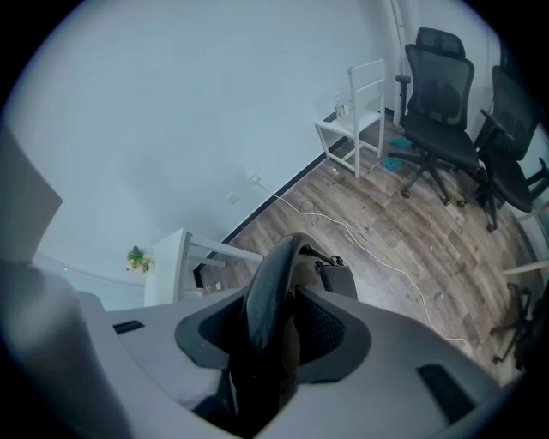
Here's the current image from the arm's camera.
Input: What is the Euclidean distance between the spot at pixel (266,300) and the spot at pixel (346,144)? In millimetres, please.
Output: 1628 millimetres
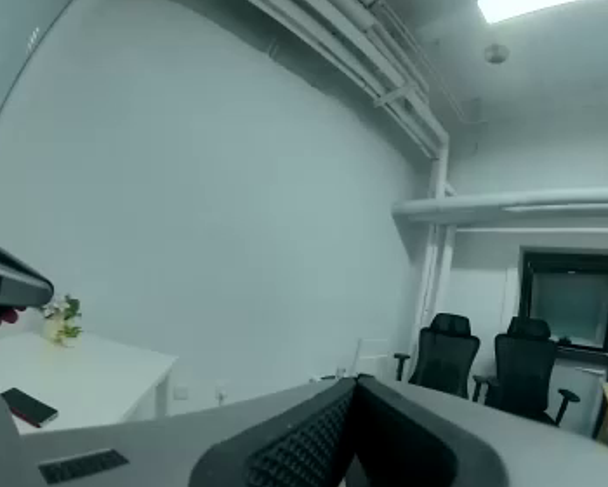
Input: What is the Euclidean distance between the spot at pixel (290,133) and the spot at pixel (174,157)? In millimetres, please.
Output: 825 millimetres
